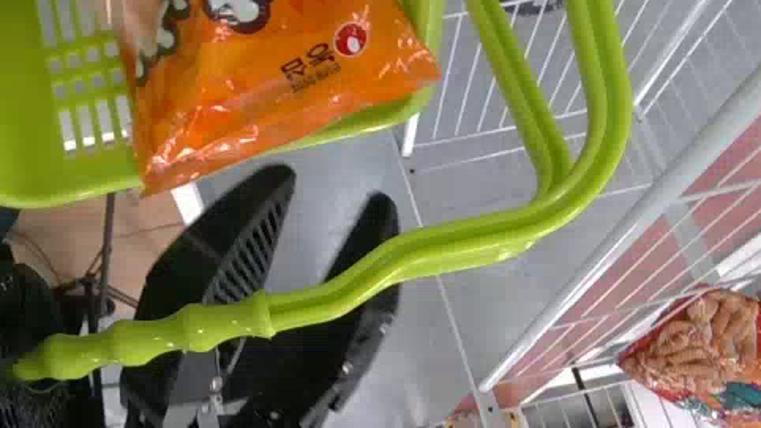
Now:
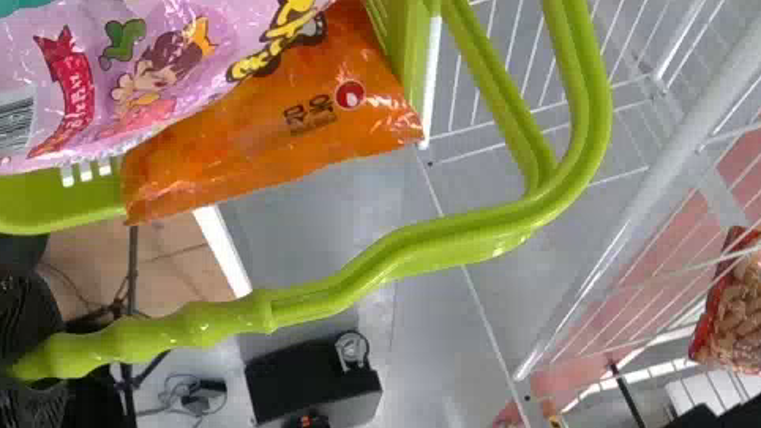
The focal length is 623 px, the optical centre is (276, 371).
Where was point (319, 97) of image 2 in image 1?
moved
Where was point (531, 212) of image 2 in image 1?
moved
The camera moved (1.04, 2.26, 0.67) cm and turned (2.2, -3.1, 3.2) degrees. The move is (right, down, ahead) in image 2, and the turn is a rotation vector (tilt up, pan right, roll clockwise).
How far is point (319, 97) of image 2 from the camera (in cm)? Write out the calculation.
Match in image 1: it moved, so can't triangulate
Estimated depth: about 31.5 cm
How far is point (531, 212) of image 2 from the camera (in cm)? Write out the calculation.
Match in image 1: it moved, so can't triangulate
Estimated depth: about 20.8 cm
